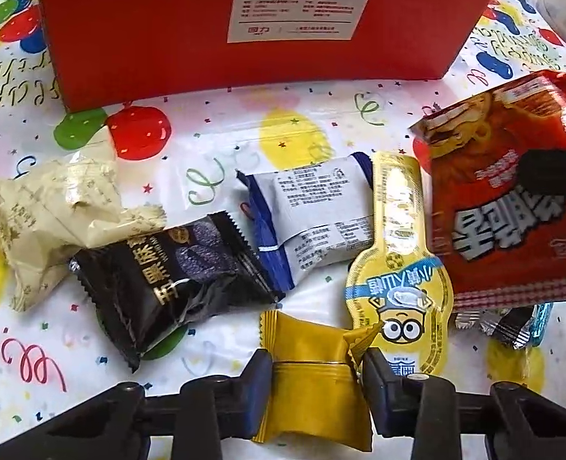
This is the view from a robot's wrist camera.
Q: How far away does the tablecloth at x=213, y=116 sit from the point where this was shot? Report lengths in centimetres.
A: 24.0
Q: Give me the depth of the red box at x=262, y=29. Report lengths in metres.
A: 0.218
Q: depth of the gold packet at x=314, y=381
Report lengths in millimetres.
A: 133
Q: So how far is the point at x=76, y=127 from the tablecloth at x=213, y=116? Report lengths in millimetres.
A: 86
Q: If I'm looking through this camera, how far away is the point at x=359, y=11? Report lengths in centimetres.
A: 22.2
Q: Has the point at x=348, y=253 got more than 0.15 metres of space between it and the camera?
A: Yes.
